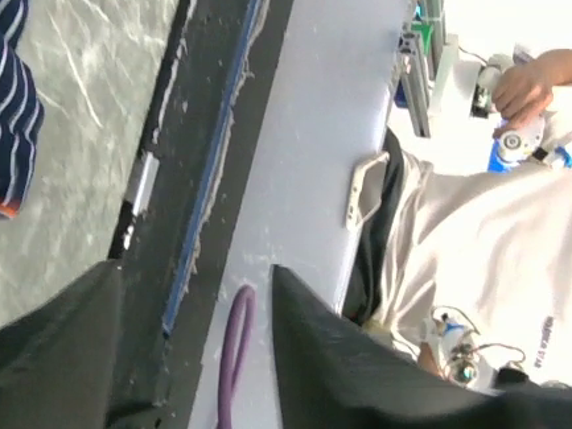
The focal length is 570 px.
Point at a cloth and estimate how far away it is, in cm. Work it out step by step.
Pixel: (518, 243)
Edge pixels: (498, 367), (532, 163)
Apparent size = √((532 − 498)² + (367 − 163)²) = 207 px
Real size ≈ 36.7 cm
Distance = focal length × real size ÷ apparent size = 570 × 36.7 ÷ 207 = 101.1 cm
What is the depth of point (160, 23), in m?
0.27
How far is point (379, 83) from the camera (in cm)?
70.1
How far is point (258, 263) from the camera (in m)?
0.44
